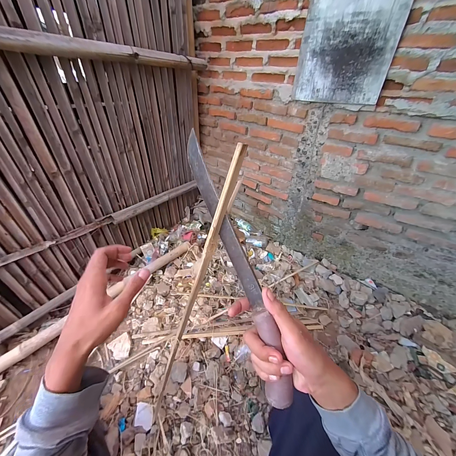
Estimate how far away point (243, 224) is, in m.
1.616
